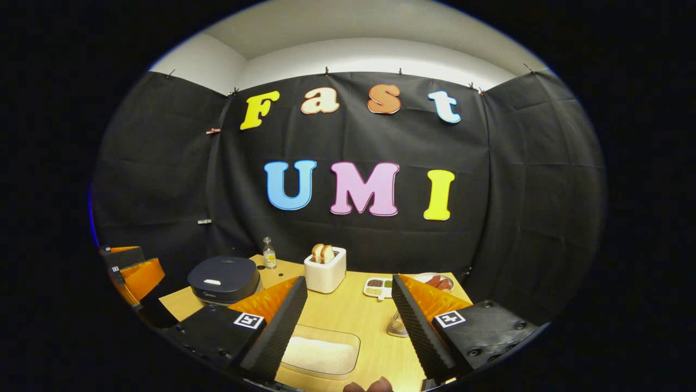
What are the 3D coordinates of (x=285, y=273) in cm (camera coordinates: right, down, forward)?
(-31.2, 39.6, 74.1)

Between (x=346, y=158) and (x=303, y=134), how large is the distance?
299mm

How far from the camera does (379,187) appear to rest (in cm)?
88.9

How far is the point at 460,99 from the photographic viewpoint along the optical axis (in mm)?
831

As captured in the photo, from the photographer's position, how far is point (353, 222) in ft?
2.96

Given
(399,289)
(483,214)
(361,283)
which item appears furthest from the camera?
(483,214)

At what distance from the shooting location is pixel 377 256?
0.90m

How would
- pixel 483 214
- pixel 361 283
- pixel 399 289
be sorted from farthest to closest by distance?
pixel 483 214
pixel 361 283
pixel 399 289

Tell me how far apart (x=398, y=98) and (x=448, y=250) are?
106.7cm

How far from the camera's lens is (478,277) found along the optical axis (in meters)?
0.76

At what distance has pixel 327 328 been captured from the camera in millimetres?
392

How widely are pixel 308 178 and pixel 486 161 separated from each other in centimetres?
110.7

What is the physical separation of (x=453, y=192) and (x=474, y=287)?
70.8cm

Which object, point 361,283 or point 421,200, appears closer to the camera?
point 361,283

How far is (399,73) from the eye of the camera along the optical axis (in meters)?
0.85

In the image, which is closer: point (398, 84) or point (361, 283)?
point (361, 283)

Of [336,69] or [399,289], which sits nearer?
[399,289]

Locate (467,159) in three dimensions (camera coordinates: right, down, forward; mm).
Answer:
(707, -283, 849)

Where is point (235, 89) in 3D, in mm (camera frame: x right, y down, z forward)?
(-930, -1035, 898)

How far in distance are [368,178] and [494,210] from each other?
80.3cm

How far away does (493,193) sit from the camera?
31.45 inches

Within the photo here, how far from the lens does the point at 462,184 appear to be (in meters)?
0.86

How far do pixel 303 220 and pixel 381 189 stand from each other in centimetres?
45.5
